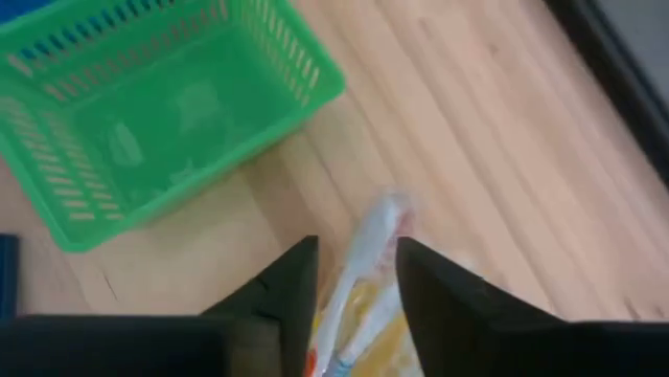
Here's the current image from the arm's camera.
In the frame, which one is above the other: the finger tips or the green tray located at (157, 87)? the green tray located at (157, 87)
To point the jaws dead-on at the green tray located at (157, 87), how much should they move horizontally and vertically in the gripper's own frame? 12.3 cm to the left, then 4.2 cm up
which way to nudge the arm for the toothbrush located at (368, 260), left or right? right
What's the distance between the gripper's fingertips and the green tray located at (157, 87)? 18.5 cm
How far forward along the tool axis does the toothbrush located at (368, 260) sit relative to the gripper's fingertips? 8.7 cm
